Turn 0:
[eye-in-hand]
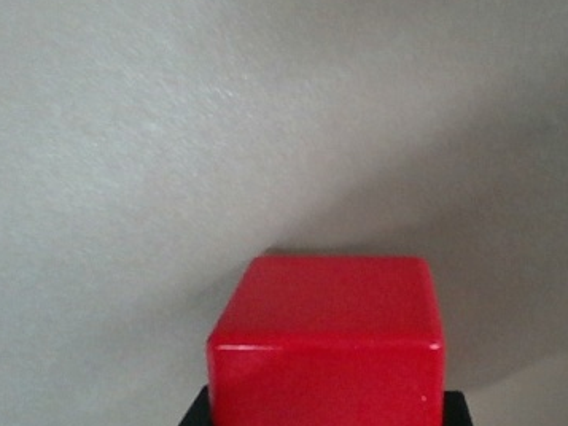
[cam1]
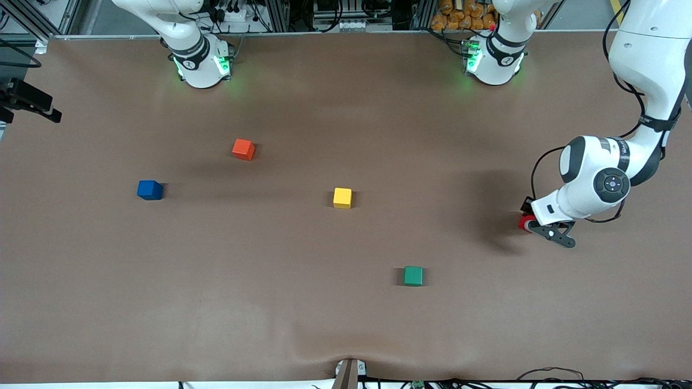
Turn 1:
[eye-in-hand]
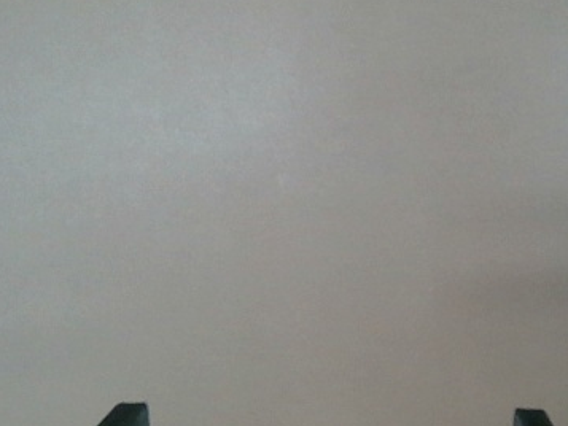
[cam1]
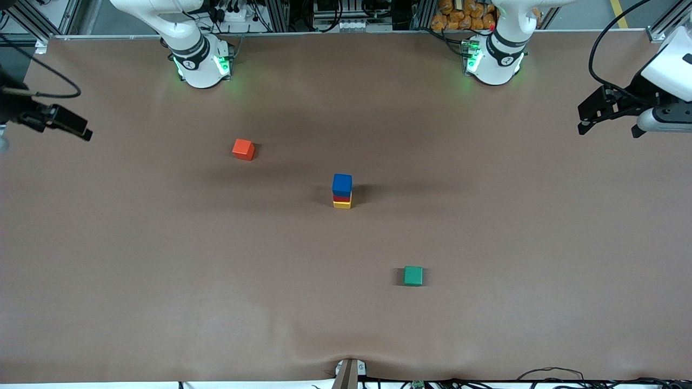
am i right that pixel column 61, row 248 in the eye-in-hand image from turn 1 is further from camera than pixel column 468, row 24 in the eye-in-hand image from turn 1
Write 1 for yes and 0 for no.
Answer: 1
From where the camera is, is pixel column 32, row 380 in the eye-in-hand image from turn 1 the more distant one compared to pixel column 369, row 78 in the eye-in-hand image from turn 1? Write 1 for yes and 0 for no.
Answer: 1
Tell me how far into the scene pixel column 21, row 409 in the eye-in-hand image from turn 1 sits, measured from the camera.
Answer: Around 0.718m.
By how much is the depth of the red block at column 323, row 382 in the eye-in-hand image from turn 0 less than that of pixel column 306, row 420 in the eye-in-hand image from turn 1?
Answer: 0.532m.
